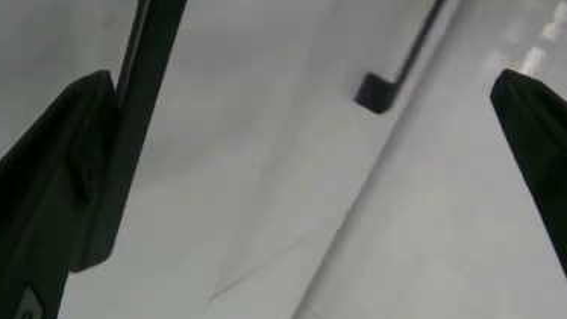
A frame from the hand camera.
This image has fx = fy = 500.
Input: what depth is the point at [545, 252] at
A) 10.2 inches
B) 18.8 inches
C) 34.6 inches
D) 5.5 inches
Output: B
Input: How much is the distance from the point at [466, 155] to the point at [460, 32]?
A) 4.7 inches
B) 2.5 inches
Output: A
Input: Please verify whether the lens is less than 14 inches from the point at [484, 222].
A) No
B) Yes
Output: A
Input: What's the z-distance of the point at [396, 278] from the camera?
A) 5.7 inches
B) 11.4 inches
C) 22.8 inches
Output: C
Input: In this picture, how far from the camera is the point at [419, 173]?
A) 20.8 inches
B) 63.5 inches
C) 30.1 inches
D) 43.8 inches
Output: A
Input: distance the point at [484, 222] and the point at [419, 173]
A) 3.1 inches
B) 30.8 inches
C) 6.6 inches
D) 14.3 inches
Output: A
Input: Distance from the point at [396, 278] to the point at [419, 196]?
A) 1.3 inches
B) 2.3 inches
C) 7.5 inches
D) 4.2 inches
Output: D
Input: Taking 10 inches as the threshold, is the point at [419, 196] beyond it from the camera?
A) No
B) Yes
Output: B
